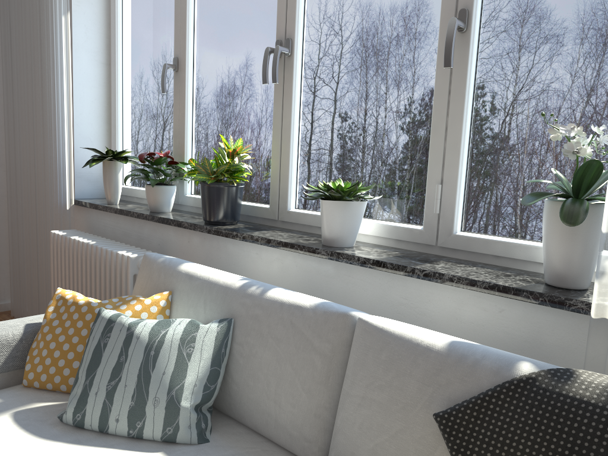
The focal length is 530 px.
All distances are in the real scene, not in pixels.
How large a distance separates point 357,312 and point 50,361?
102 cm

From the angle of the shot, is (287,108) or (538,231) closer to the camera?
(538,231)

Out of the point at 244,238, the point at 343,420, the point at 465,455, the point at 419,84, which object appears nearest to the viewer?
the point at 465,455

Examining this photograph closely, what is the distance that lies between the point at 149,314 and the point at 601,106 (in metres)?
1.48

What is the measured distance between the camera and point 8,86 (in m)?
3.53

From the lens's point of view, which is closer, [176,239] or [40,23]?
[176,239]

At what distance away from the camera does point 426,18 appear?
1.76m

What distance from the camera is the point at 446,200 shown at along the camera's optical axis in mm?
1715

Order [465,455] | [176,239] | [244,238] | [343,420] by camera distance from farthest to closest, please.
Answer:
1. [176,239]
2. [244,238]
3. [343,420]
4. [465,455]

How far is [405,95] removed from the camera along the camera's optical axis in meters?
1.84

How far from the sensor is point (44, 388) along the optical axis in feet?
5.47

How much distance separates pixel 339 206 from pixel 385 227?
0.21 meters

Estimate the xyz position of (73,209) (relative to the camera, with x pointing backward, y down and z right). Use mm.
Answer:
(-3025, -160, -1322)

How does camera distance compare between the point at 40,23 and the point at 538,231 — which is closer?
the point at 538,231

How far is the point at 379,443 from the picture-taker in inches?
46.8

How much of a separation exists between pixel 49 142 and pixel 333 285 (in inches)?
86.5

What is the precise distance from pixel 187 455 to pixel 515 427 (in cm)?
81

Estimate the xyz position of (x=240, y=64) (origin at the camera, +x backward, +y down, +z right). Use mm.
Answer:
(-2417, -793, -293)

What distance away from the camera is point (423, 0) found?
1.76 meters

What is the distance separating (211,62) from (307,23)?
2.11ft

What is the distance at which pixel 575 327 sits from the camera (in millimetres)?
1271

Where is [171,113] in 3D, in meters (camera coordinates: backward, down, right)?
(-2.82, -0.67, -0.71)

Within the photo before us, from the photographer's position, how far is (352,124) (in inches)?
78.9
